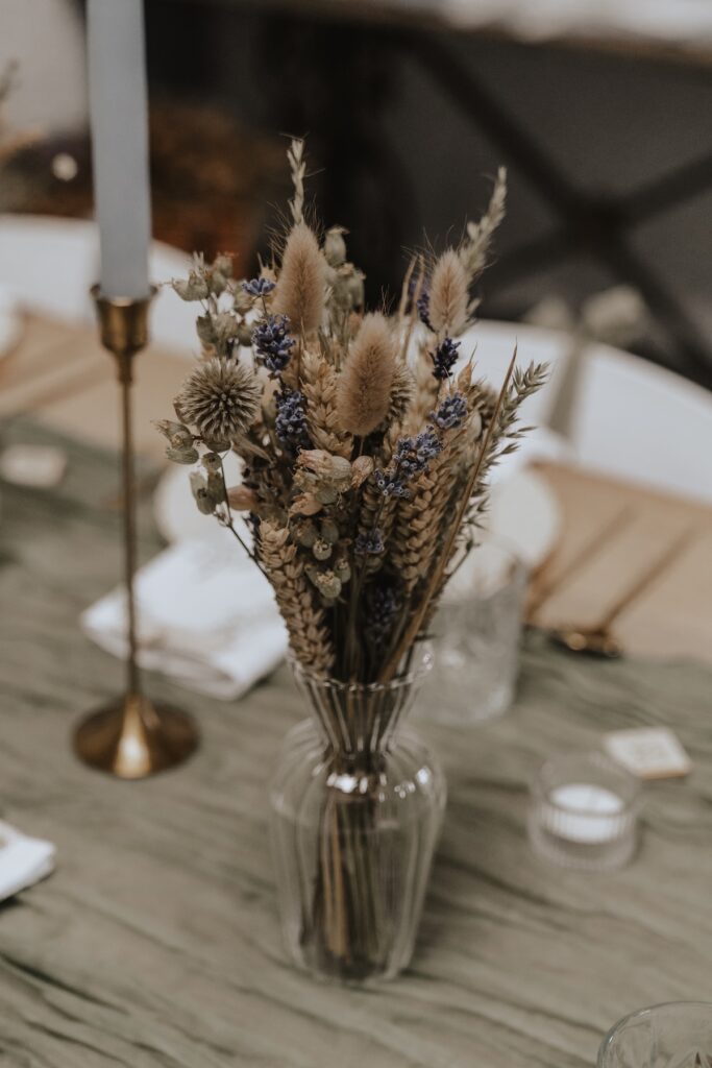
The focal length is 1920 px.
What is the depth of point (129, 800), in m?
1.049
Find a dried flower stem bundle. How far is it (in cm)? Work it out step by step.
Position in the image: (349, 487)
Edges: (298, 147), (362, 968)
Apparent size = sqrt((362 - 298)^2 + (968 - 147)^2) = 823 px
Actual size ≈ 35.7 cm
Depth = focal length * actual size / apparent size = 1920 * 35.7 / 823 = 83.3 cm
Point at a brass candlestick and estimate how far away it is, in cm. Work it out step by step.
Position in the image: (133, 713)
Edges: (121, 299), (138, 777)
Apparent size = sqrt((138 - 121)^2 + (777 - 299)^2) = 478 px
Actual size ≈ 26.8 cm
Depth = focal length * actual size / apparent size = 1920 * 26.8 / 478 = 107.6 cm
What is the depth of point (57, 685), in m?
1.134
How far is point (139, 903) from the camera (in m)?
0.982
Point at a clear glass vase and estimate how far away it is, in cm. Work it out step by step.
Position in the image: (353, 828)
Edges: (347, 981), (360, 686)
Apparent size = sqrt((360 - 347)^2 + (981 - 686)^2) = 295 px
Actual size ≈ 14.2 cm
Depth = focal length * actual size / apparent size = 1920 * 14.2 / 295 = 92.4 cm
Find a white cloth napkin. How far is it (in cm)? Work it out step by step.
Position in the image: (198, 620)
Edges: (96, 603), (286, 636)
Apparent size = sqrt((286 - 96)^2 + (636 - 603)^2) = 193 px
Actual size ≈ 11.8 cm
Depth = focal length * actual size / apparent size = 1920 * 11.8 / 193 = 117.4 cm
